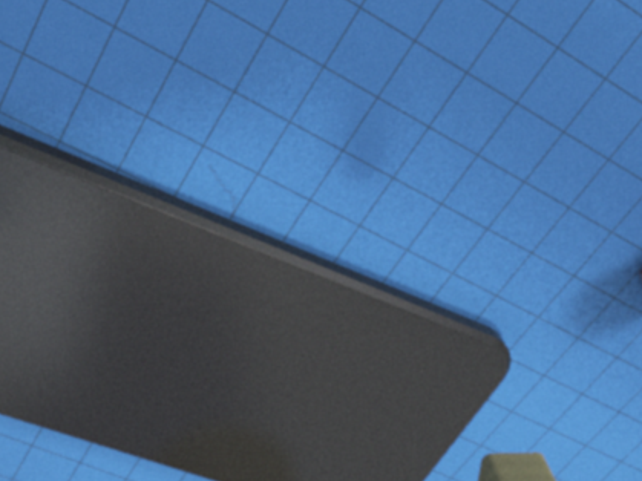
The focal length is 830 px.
What is the distance between the camera and the phone at (172, 331), in centimetres? A rough figure will do.
Answer: ~20 centimetres.
I'd like the distance from the camera to the point at (187, 310). Use centimetres. A rough figure will do.
Answer: ~20 centimetres.
Depth estimate for the point at (340, 233), please. Use centimetres. A rough figure will do.
Answer: ~20 centimetres.
Guess how far the point at (589, 97) is from the lens. Use centimetres. A rough figure will do.
Answer: ~19 centimetres.
